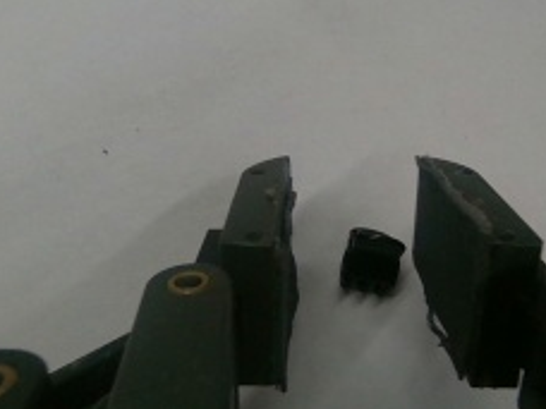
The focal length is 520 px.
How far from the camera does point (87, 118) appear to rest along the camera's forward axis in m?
0.13

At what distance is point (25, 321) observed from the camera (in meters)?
0.11

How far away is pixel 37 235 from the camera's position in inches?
4.52

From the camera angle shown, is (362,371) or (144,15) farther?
(144,15)

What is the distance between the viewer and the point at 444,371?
10.6 cm

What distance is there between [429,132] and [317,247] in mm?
44

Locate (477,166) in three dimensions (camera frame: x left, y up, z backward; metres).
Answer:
(-0.051, 0.010, -0.127)

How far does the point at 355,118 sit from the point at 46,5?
0.291ft

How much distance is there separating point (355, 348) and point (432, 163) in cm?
4.2

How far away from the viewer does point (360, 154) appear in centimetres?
12.7

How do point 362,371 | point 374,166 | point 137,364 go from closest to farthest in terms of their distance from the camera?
1. point 137,364
2. point 362,371
3. point 374,166

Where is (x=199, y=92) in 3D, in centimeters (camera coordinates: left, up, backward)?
(1.8, 2.9, -13.3)

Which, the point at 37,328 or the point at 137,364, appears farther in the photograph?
the point at 37,328

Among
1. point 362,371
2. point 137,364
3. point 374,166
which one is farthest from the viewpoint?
point 374,166

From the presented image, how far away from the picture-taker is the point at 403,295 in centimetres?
11.2

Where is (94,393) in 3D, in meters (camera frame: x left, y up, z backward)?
(0.022, -0.024, -0.067)

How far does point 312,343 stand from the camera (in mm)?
108

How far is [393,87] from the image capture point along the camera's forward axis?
0.14 m

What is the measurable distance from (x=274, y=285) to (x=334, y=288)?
0.140 ft

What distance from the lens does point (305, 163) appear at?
0.12 meters

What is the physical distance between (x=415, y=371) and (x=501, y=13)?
110mm

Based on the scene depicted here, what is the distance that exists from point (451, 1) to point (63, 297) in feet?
0.43

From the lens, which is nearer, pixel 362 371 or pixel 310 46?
pixel 362 371
